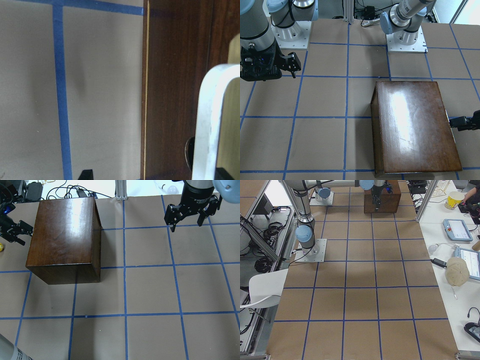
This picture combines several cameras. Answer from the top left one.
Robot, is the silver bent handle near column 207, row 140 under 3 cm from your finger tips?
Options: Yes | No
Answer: No
